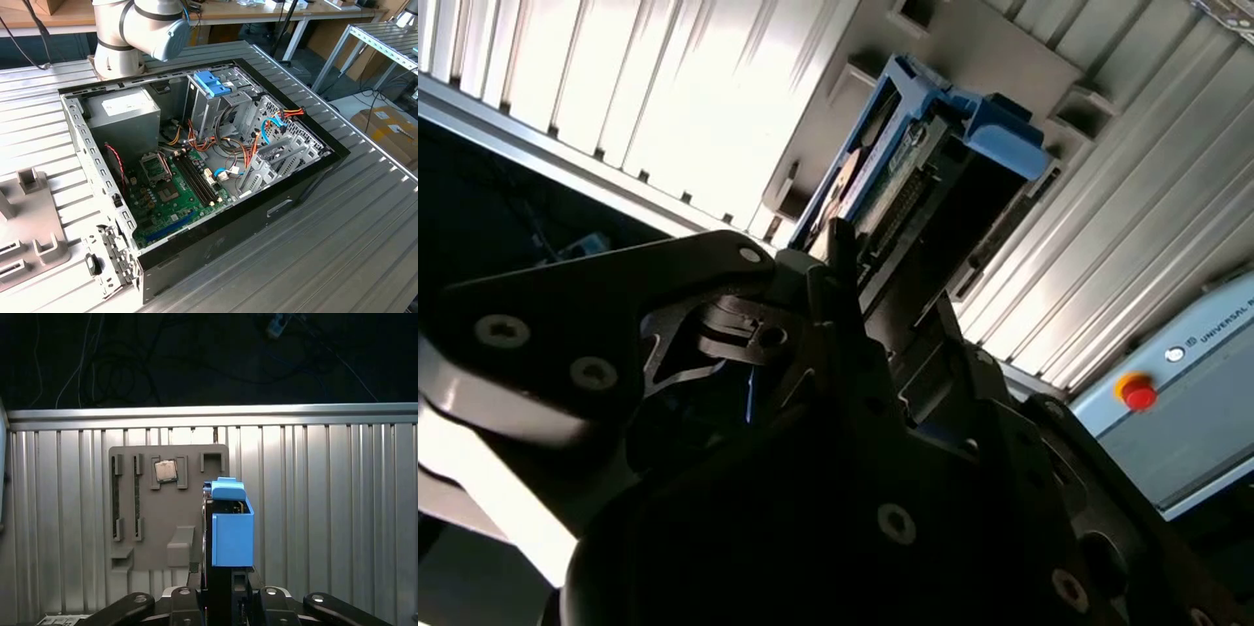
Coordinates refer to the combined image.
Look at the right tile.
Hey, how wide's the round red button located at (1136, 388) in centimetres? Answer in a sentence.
The estimated width of the round red button located at (1136, 388) is 3.7 cm.
